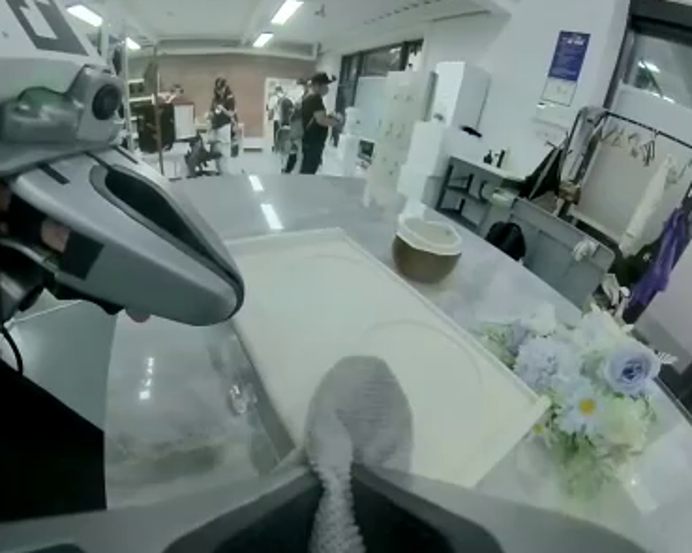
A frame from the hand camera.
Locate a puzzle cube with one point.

I can't spot any puzzle cube.

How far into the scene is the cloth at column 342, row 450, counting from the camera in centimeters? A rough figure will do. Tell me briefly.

The camera is 10 cm from the cloth at column 342, row 450.

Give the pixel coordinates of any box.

column 381, row 336

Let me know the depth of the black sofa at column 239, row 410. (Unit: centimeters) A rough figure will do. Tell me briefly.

There isn't a black sofa in this view.

